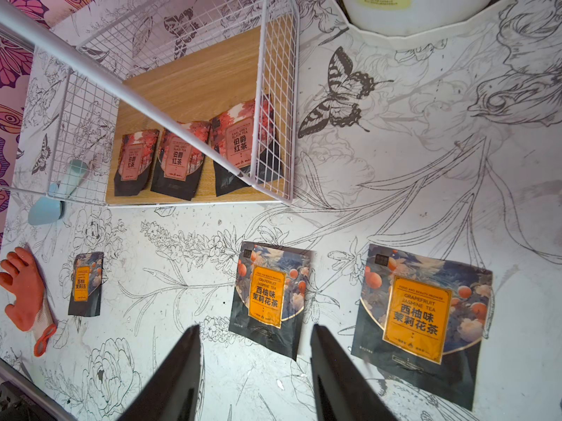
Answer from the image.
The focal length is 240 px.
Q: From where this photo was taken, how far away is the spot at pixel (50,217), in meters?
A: 0.404 m
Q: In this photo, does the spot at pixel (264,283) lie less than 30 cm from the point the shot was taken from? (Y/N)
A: Y
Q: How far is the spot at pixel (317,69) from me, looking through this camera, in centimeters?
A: 25.1 cm
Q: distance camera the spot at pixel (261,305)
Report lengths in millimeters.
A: 241 mm
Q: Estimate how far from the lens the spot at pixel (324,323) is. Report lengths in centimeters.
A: 22.4 cm
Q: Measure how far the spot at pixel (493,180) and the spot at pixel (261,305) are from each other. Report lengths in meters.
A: 0.214 m
